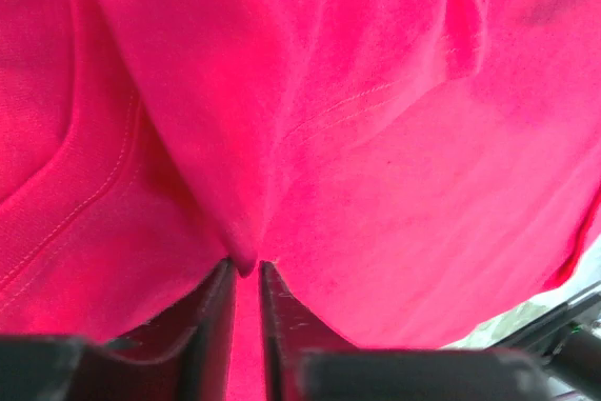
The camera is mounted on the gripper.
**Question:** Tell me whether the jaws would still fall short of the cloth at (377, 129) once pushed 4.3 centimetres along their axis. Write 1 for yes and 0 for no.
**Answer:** 1

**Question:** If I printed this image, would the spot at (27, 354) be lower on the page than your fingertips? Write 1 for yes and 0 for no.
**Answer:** 1.

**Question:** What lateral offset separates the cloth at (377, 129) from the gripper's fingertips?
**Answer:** Best guess: 56 millimetres right.

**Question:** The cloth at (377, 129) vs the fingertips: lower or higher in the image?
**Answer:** The cloth at (377, 129) is higher in the image.

